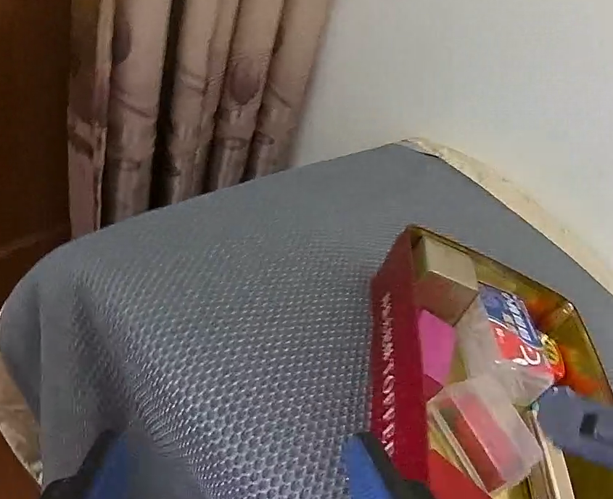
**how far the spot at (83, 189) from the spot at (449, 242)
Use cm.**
59.6 cm.

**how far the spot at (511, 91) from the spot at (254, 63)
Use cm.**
43.3 cm.

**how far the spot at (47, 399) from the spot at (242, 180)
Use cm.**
68.7 cm.

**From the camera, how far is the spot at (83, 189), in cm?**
68.3 cm.

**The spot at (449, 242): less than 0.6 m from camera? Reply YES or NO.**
YES.

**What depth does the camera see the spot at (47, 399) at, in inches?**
12.2 in.

